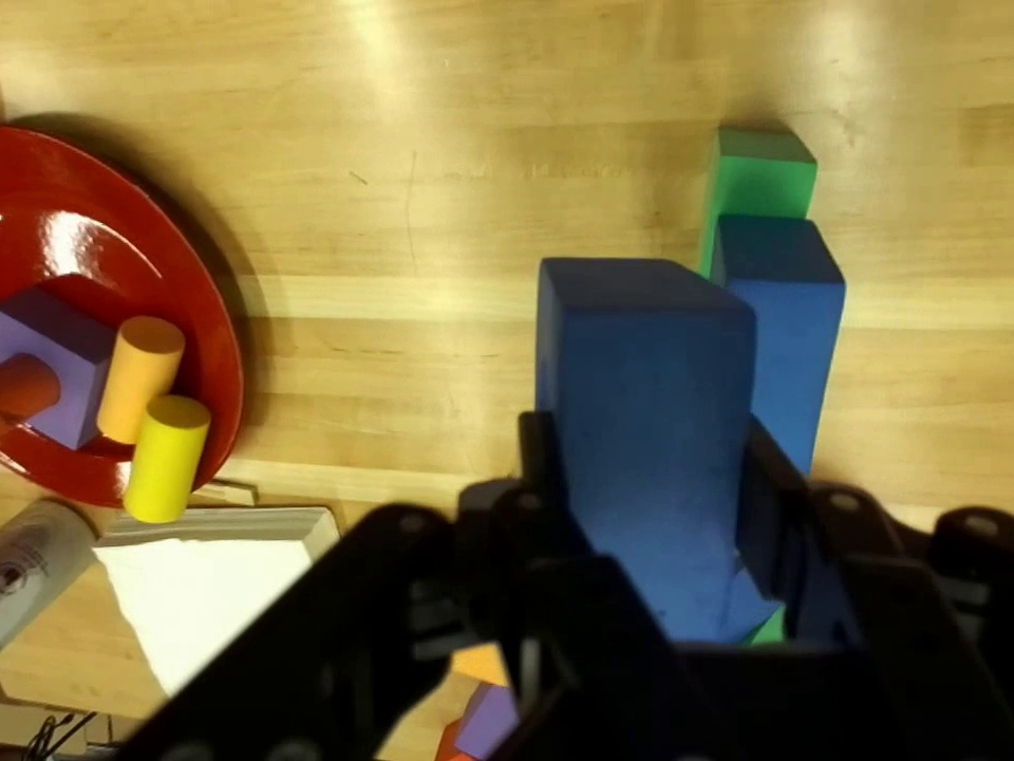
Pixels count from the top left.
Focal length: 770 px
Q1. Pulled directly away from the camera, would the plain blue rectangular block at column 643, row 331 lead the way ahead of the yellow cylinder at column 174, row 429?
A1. no

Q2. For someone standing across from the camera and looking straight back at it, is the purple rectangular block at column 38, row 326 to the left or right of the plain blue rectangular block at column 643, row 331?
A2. right

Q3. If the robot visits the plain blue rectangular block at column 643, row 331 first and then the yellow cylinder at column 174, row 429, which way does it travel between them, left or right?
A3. left

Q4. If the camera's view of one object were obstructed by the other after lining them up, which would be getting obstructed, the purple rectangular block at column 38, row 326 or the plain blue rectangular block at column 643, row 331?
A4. the purple rectangular block

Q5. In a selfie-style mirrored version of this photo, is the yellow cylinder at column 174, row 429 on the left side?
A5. no

